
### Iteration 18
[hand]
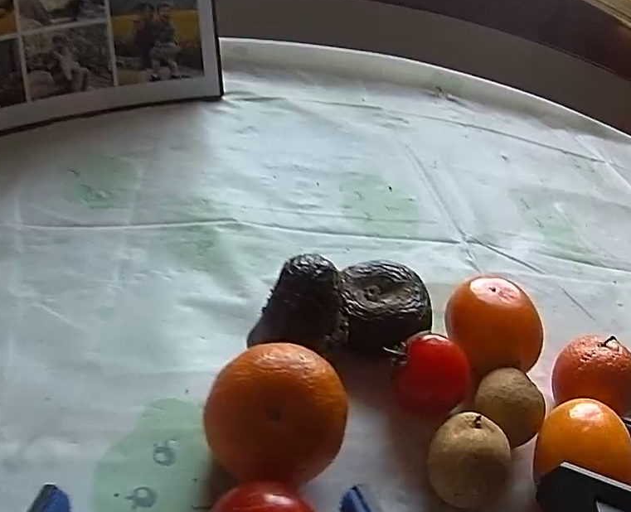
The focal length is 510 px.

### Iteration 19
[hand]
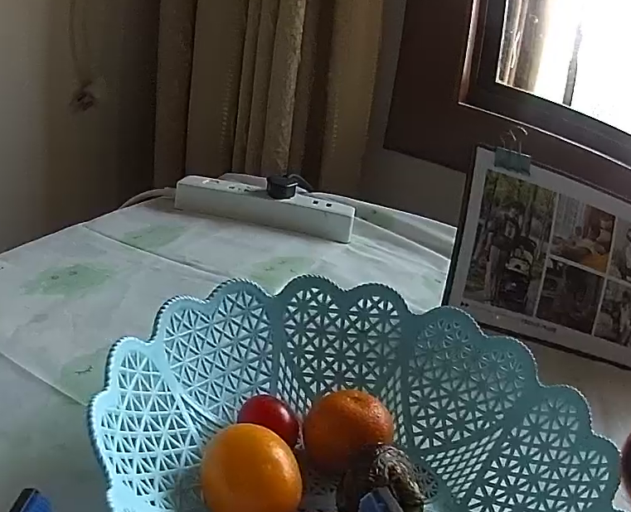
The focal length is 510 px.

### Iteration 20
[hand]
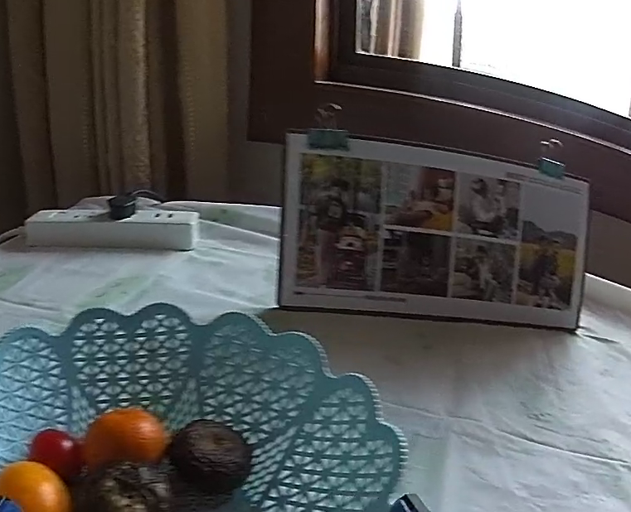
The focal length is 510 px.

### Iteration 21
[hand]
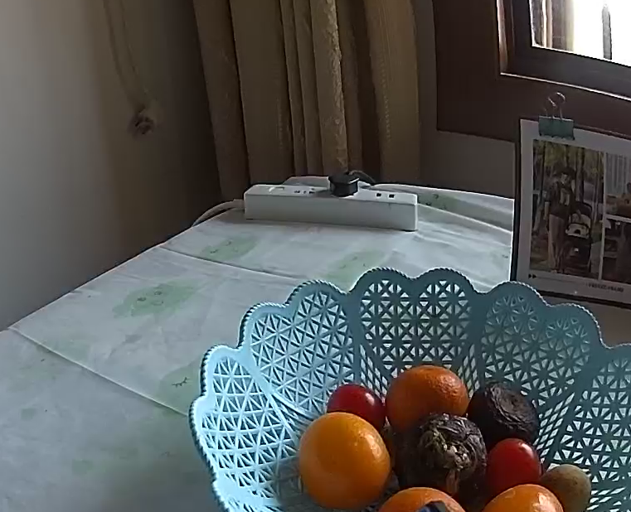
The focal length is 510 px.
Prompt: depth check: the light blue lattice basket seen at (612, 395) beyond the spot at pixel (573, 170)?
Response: No

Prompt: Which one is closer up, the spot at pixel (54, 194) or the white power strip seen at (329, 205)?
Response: white power strip seen at (329, 205)

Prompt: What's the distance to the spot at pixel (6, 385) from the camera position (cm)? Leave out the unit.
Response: 27.2

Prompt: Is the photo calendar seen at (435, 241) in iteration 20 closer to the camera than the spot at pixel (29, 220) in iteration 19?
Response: Yes

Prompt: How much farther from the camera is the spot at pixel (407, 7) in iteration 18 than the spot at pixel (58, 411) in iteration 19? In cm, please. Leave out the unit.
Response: 51.7

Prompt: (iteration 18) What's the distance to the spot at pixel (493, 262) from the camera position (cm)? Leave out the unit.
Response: 25.6

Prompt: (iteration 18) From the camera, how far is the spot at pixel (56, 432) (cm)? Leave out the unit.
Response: 13.4

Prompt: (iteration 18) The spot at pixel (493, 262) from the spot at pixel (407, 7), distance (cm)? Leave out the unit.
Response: 62.1

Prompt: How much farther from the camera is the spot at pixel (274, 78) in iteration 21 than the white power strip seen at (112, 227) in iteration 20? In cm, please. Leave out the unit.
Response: 33.2

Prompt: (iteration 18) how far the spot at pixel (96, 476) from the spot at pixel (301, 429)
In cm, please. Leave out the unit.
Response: 6.2

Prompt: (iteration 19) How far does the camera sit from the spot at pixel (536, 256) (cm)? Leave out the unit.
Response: 40.4

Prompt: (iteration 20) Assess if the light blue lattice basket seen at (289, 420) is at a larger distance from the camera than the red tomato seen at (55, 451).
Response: Yes

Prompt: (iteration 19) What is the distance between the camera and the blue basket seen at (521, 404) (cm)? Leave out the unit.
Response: 23.6

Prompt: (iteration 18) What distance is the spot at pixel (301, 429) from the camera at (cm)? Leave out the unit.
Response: 12.1

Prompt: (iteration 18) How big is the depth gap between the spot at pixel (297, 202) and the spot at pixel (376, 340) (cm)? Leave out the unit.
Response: 9.1

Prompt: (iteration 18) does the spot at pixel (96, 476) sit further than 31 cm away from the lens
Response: No

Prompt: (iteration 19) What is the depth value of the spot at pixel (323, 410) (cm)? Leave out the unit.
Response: 20.8

